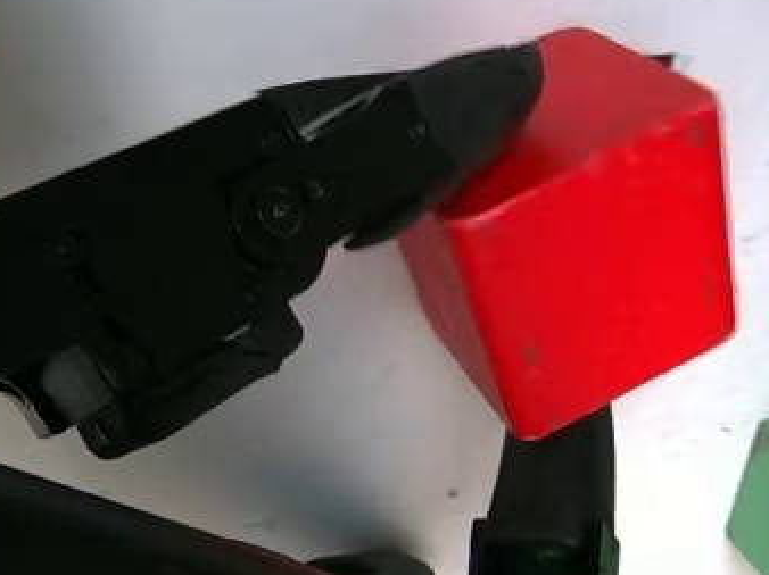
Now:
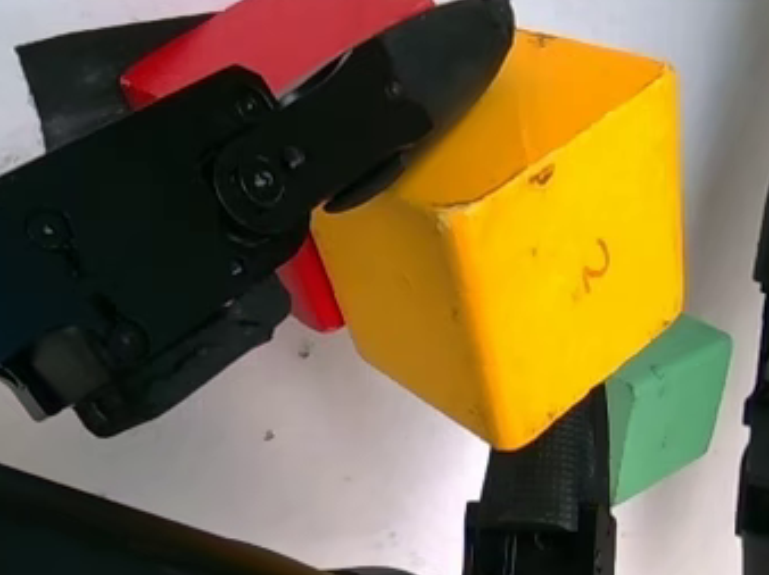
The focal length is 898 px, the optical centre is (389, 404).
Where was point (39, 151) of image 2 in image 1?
hidden
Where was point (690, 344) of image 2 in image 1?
out of view
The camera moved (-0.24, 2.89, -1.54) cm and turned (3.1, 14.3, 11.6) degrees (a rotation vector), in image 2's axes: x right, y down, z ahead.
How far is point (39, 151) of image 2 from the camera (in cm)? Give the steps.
Same point in image 1: hidden, so can't triangulate
Depth by eye ≈ 17.7 cm
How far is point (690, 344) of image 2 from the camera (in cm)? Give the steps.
Same point in image 1: out of view, so can't triangulate
Depth by eye ≈ 27.7 cm
